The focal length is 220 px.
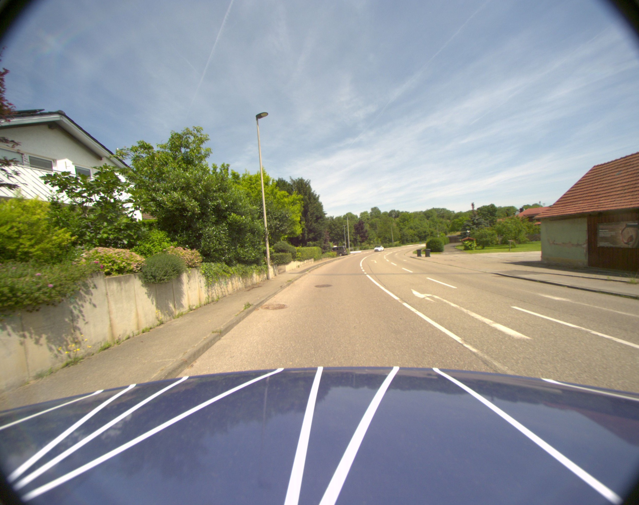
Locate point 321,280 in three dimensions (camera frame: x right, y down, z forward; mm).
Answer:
(62, 1427, 12572)

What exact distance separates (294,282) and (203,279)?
19.0 ft

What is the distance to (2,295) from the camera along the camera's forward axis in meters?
2.43

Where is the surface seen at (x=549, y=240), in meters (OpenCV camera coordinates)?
(18.92, -1.19, 18.54)

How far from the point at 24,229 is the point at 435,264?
2373 centimetres

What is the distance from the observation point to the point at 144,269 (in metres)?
4.44

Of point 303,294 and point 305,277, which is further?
point 305,277

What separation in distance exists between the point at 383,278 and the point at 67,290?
41.6ft

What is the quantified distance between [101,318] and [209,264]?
3.40m

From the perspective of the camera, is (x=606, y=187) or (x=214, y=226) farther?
(x=606, y=187)

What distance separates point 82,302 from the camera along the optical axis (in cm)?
317

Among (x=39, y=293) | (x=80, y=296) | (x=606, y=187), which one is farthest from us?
(x=606, y=187)

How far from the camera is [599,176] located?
1711 cm

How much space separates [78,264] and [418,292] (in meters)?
9.54

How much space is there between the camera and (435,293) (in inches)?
341

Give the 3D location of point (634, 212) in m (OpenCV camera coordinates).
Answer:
(16.75, -2.28, 11.97)

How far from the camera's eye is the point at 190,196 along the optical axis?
20.6 feet

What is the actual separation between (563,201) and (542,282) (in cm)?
1468

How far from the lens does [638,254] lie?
12174 mm

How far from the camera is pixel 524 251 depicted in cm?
3249

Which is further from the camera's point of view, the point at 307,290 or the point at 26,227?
the point at 307,290

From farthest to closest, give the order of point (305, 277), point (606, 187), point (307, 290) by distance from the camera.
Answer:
point (606, 187) > point (305, 277) > point (307, 290)

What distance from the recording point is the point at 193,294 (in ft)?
18.9
